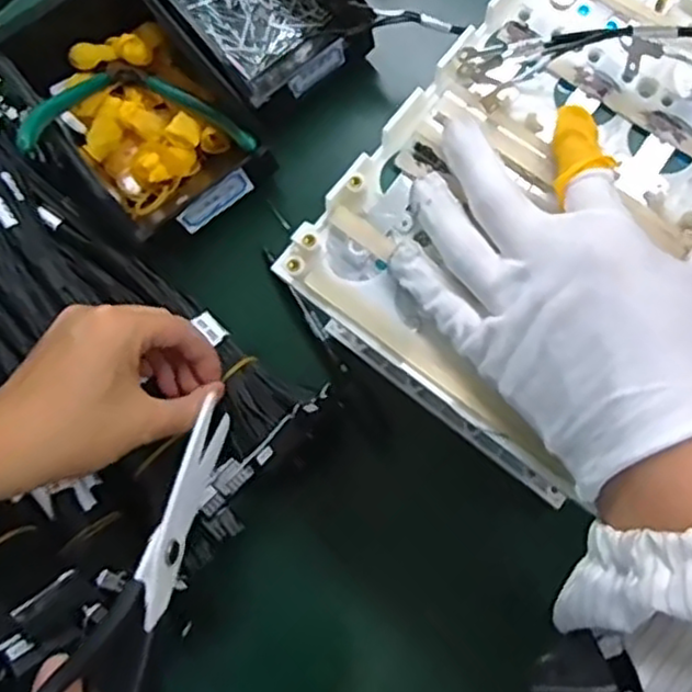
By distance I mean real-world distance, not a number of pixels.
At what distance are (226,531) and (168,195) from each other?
0.226 meters

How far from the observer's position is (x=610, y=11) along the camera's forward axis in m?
0.352

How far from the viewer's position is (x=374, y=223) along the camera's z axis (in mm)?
345

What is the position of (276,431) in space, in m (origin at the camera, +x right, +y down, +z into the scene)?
(-0.036, 0.045, 0.433)

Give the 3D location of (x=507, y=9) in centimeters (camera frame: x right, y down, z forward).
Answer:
(8.2, -17.2, 35.4)

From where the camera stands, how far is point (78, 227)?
1.606 ft

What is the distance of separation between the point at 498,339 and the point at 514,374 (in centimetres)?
1.5

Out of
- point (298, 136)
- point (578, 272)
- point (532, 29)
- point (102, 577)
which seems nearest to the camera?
point (578, 272)

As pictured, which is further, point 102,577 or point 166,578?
point 102,577

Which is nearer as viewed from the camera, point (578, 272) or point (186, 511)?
point (578, 272)

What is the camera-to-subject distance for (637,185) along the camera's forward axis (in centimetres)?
32.9

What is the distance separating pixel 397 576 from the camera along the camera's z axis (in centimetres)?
50.1

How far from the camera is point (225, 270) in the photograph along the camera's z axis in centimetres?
51.0

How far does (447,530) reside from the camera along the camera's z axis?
1.670 feet

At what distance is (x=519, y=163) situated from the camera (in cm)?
33.9

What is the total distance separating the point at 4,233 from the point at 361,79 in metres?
0.257

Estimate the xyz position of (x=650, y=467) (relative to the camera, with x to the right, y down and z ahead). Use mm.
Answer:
(104, 41, 252)

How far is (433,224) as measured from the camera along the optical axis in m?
0.323

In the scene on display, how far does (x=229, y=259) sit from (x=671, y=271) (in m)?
0.314

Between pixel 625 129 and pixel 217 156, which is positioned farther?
pixel 217 156

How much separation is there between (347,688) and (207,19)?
464 millimetres

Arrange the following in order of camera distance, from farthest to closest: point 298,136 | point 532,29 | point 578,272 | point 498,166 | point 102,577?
point 298,136, point 102,577, point 532,29, point 498,166, point 578,272

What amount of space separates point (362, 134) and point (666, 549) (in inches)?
14.29
